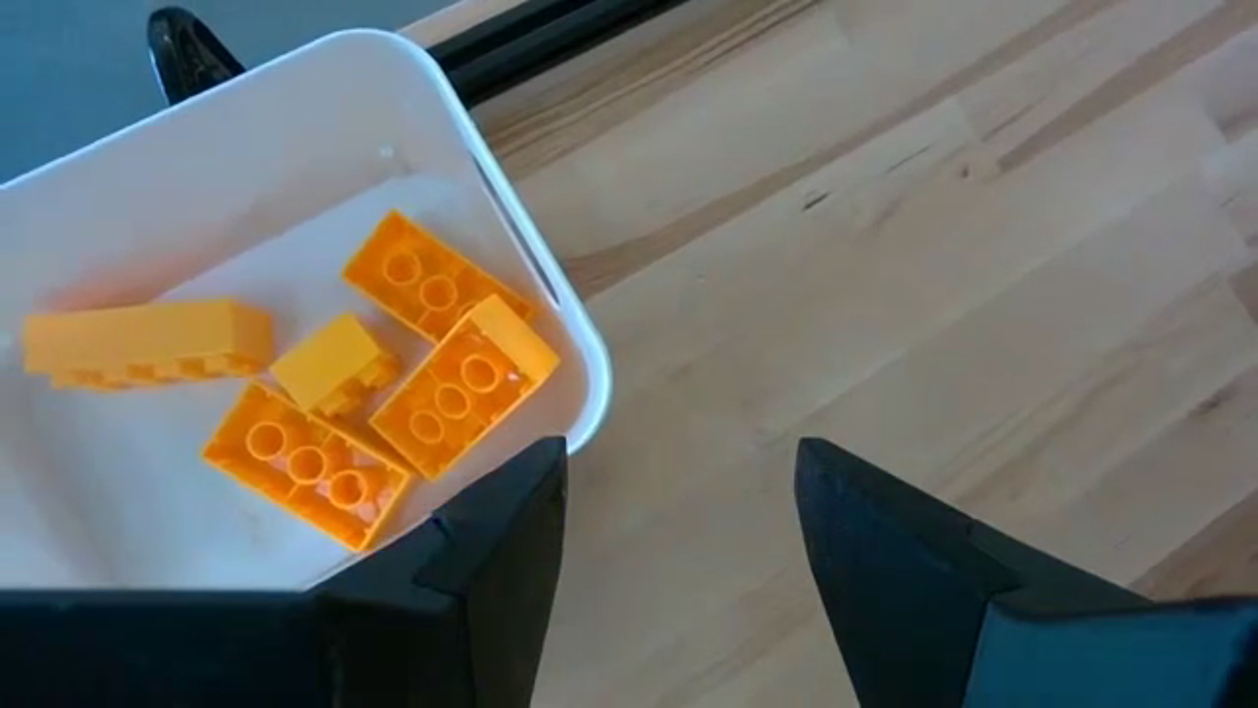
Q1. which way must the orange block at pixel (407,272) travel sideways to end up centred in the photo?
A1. right

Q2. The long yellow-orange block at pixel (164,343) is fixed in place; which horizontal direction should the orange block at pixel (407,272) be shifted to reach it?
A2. left

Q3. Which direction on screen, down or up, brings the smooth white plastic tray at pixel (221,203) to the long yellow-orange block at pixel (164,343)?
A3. down

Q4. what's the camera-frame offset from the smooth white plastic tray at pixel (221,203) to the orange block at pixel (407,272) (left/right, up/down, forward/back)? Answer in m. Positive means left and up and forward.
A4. (-0.062, -0.023, 0.011)

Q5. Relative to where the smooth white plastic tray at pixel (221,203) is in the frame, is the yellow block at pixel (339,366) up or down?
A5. down

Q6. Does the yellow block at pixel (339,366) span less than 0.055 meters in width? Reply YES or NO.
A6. YES.

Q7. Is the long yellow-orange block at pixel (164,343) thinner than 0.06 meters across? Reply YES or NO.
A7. YES.

